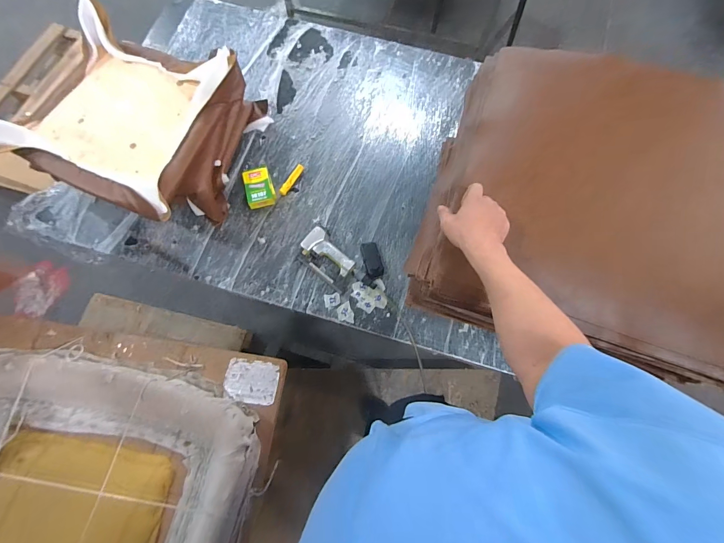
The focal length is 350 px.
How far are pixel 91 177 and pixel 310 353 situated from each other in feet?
3.487

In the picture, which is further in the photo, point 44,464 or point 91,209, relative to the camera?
point 91,209

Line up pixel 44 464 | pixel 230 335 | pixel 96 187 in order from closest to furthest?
pixel 44 464
pixel 96 187
pixel 230 335

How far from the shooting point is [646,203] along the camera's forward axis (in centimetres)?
63.3

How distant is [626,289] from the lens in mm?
604

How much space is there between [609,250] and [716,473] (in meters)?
0.537

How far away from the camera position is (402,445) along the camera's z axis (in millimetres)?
323

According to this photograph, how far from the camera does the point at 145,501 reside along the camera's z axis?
0.564 metres

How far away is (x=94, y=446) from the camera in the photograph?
24.38 inches

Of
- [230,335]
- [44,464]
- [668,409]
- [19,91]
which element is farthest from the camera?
[19,91]

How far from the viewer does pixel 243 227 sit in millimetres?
1071

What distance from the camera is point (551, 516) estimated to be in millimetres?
196

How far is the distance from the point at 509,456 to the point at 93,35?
4.371ft

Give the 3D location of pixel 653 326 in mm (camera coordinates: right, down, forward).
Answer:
(496, 94, 589)

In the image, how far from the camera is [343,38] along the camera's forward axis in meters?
1.302

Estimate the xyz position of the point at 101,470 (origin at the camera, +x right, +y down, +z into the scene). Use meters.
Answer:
(-0.454, 0.345, 0.603)

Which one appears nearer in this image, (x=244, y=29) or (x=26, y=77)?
(x=244, y=29)

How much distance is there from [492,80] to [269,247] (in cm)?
72.7

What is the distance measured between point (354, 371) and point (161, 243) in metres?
0.792

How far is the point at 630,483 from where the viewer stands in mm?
187

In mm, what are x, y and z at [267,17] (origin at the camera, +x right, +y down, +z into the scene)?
(-374, -1007, 1374)

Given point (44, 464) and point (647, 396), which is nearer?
point (647, 396)

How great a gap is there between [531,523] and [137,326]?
70.58 inches
